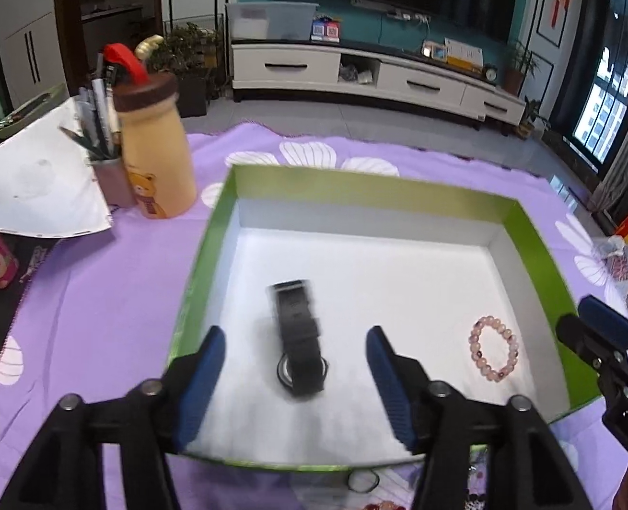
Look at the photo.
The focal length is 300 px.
From this vantage point, how far off is the surface at <102, 308>?
A) 3.7 inches B) 7.9 inches
B
depth of the purple cloth at <103, 287>
A) 3.9 inches B) 8.4 inches C) 1.8 inches
B
Compare the depth of the surface at <110, 232> and the green box at <534, 234>; which is closer to the camera?
A) the green box at <534, 234> B) the surface at <110, 232>
A
How much distance separates the camera from the surface at <158, 369>?
A) 7.0 inches B) 1.8 inches C) 3.6 inches D) 0.9 inches
A
Estimate how far the green box at <534, 234> lies from the surface at <444, 277> in the physical scene.
A) 1.7 inches B) 4.0 inches C) 6.1 inches D) 2.6 inches
B
Which one is deeper in the image, the surface at <487, 306> or the black watch at <298, 341>?
A) the surface at <487, 306> B) the black watch at <298, 341>
A
how far apart the surface at <158, 369> and the purple cloth at <103, 287>
A) 9.2 inches B) 14.1 inches C) 3.9 inches D) 6.0 inches
C
